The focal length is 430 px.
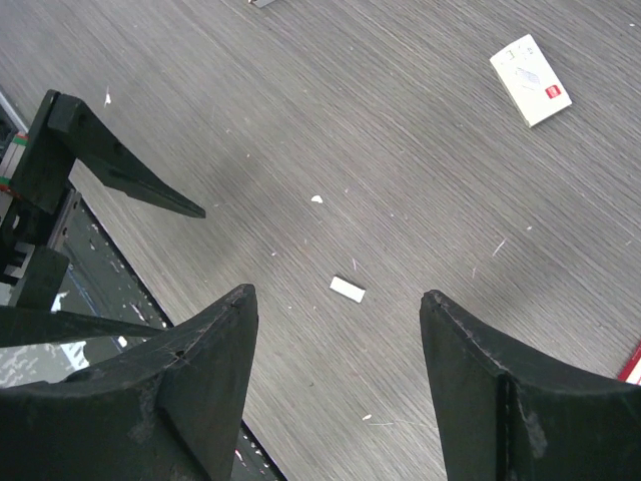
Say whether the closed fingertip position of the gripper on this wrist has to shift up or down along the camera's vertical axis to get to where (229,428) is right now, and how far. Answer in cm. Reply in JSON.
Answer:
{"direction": "down", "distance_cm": 3.0}

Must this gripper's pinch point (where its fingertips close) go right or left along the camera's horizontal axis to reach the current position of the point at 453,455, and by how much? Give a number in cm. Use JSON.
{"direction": "right", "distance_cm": 2.6}

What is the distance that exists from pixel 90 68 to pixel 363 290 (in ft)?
1.31

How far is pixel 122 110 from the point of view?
18.64 inches

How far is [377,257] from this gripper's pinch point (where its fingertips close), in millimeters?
204

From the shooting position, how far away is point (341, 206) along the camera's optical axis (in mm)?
364

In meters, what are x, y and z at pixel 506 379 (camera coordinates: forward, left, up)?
(0.071, -0.032, -0.024)

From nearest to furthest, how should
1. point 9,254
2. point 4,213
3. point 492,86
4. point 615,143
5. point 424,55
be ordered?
point 4,213
point 9,254
point 615,143
point 492,86
point 424,55

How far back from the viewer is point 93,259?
1.572 ft

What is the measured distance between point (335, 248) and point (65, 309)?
0.32 metres

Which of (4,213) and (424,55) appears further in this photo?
(424,55)

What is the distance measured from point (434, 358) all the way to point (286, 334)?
0.876 ft

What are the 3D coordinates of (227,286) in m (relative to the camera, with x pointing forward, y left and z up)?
(0.408, 0.085, -0.042)

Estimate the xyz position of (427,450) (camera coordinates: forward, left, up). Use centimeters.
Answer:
(32.5, -8.2, -16.1)

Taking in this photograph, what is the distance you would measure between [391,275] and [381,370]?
0.251 ft

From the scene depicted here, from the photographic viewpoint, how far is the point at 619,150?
28.1cm

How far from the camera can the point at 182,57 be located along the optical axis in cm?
44.3

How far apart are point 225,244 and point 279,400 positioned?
0.15 meters

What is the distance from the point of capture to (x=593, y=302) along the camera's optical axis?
0.28 metres

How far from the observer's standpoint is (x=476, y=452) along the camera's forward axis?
0.09 meters

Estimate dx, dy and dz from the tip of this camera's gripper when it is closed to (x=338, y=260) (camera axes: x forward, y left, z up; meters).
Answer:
(0.214, -0.009, 0.003)

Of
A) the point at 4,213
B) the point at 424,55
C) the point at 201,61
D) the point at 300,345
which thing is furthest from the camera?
the point at 201,61

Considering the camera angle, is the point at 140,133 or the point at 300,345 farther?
the point at 140,133

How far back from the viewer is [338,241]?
364 millimetres

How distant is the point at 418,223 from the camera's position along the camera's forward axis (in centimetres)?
33.6

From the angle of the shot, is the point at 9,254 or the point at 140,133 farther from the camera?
the point at 140,133

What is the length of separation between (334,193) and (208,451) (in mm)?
286
